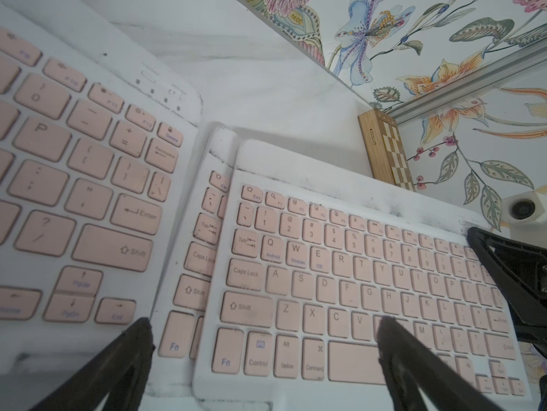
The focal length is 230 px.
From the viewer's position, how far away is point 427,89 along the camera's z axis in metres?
0.539

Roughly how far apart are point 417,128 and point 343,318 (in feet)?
2.002

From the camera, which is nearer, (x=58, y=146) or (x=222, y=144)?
(x=58, y=146)

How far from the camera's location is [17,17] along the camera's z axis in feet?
0.299

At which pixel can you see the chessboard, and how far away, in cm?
(389,149), 38.4 cm

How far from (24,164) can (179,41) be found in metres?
0.120

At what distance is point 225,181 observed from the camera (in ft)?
0.483

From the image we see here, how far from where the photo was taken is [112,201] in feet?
0.343

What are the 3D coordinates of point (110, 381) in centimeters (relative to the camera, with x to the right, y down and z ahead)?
(-5.0, 5.0, 7.0)

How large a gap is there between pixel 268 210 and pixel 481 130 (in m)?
0.608

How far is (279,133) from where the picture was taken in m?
0.217

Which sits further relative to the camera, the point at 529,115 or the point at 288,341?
the point at 529,115

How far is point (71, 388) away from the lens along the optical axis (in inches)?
2.38

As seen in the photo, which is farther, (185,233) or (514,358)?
(514,358)

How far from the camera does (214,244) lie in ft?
0.429

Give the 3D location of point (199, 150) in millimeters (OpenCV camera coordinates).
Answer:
(-48, -34, 147)

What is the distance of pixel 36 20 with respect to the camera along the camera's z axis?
9.5 cm

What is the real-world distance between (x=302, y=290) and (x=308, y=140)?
6.49 inches
